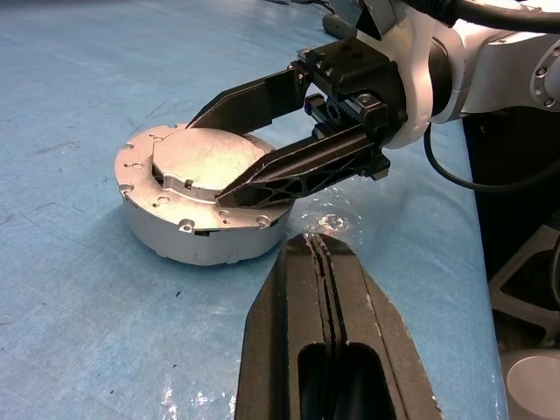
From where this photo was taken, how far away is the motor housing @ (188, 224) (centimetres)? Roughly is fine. 15 centimetres
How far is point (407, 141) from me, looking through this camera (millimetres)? 181 millimetres
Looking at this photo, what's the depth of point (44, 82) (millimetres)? 297 millimetres
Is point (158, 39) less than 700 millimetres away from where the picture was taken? yes
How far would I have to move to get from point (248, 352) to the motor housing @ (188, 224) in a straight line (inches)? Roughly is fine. 4 inches
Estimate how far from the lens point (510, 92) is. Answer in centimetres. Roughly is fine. 19 centimetres
